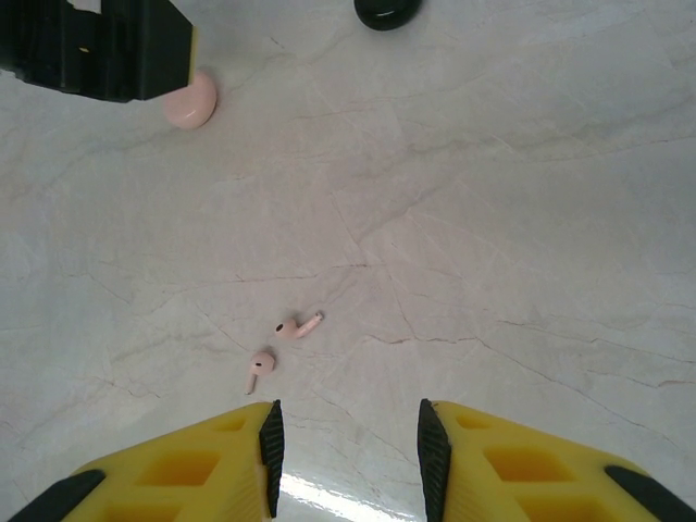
**What's the forward offset of the earbud at x=286, y=331 from the fingertips along the tool axis?**
~166 mm

**How far should you strafe to line up with the earbud at x=286, y=331?**
40 mm left

